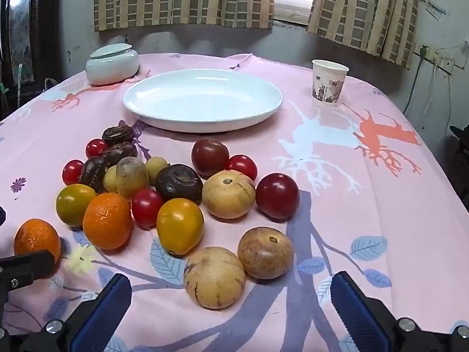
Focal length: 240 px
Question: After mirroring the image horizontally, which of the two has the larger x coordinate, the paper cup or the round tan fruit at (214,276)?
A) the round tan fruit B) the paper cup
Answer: A

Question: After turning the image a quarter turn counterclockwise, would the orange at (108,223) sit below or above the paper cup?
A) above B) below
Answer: B

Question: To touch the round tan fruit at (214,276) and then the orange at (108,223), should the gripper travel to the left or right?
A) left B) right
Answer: A

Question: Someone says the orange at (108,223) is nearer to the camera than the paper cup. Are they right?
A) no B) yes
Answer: B

